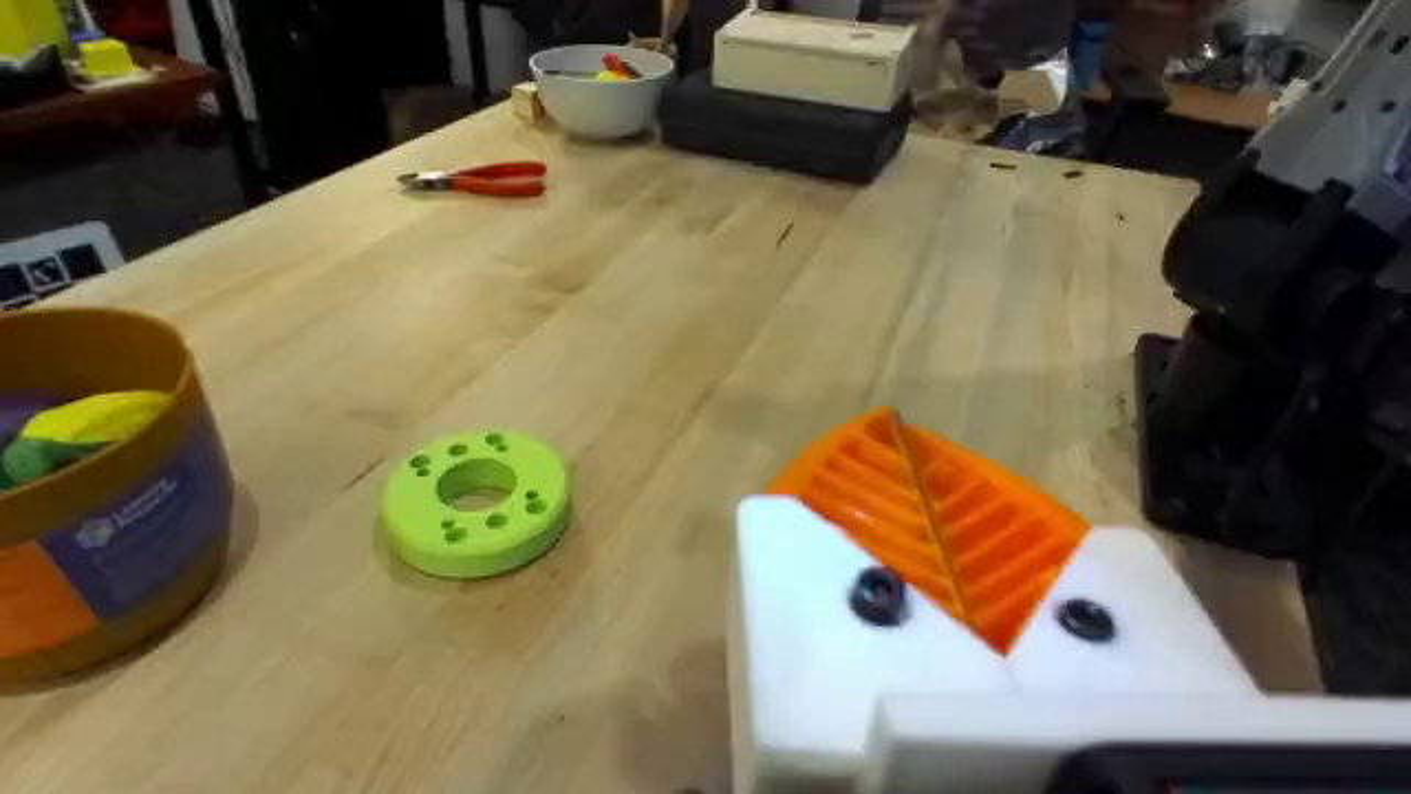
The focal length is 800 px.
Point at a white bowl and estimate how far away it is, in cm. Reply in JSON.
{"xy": [600, 91], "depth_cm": 79.1}
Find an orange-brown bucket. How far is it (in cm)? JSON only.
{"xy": [89, 530], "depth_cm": 28.1}
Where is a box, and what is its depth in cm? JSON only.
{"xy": [816, 56], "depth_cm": 77.0}
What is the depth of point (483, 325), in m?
0.54
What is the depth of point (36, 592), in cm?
28.0
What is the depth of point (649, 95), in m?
0.82
